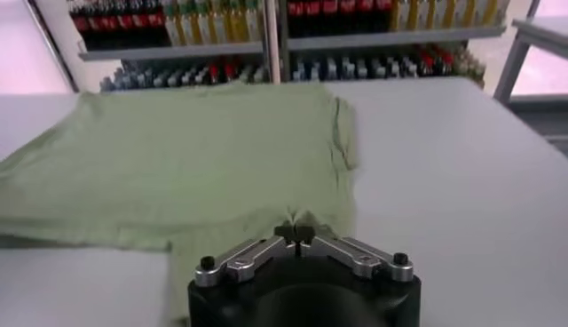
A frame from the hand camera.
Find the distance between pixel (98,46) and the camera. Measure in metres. 1.354 metres
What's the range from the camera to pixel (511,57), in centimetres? 107.3 centimetres
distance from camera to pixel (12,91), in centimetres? 221.3 centimetres
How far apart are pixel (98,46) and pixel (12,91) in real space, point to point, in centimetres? 147.5 centimetres
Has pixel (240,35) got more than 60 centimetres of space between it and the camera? Yes
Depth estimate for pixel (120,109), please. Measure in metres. 0.614 metres
